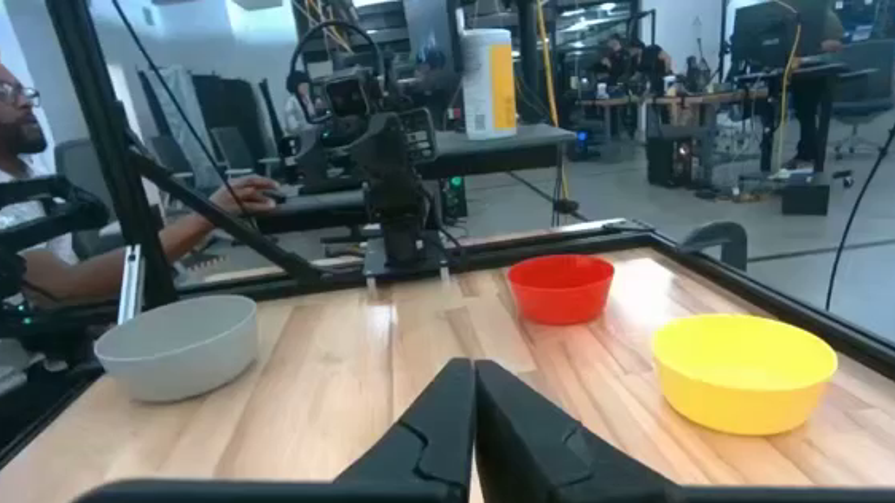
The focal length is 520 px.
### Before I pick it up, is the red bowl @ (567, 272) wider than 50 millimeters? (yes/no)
Yes

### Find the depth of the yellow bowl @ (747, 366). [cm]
41.5 centimeters

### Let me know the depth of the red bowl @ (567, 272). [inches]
24.1 inches

